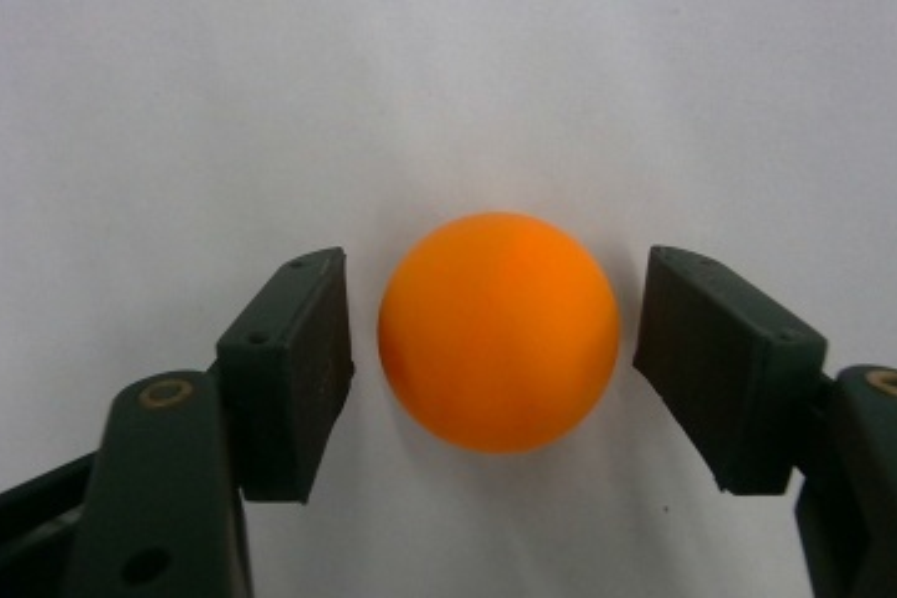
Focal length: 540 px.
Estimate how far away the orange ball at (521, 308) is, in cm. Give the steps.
Actual size ≈ 3.8 cm
Opposite edges: (414, 416), (581, 249)
Size in pixels = √((581 - 414)² + (416 - 249)²) = 236 px
Depth = focal length · actual size / size in pixels = 540 · 3.8 / 236 = 8.7 cm
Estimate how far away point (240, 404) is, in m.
0.067
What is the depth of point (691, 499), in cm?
11.2
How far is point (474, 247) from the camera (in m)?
0.075
